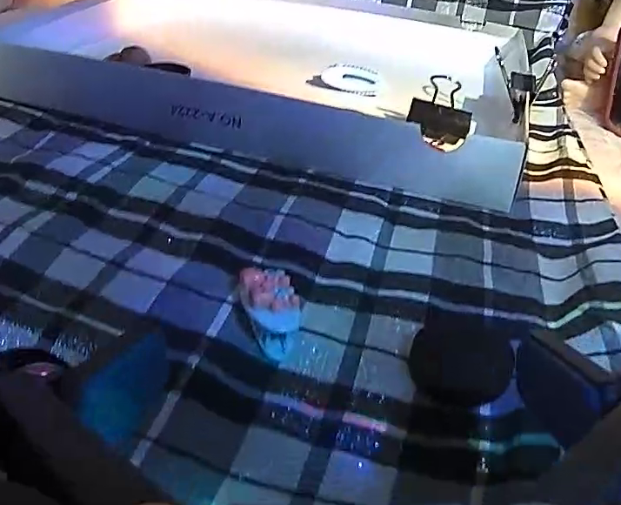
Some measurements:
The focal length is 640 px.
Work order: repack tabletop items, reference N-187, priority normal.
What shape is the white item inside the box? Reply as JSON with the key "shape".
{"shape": "oval ring"}
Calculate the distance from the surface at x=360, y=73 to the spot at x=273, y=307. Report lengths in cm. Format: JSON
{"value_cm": 25.0}
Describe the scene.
An open gripper reaches over a table covered with a plaid cloth, where a small pink and pale blue object lies. Behind it is a shallow white box with a black binder clip on its edge and a few small items inside. A person's hand is partly visible at the upper right.
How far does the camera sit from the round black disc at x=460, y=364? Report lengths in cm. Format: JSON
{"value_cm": 19.7}
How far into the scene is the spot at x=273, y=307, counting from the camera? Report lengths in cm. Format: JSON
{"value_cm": 19.9}
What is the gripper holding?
Nothing; the jaws are open.
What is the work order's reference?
The work order's reference is N-187.
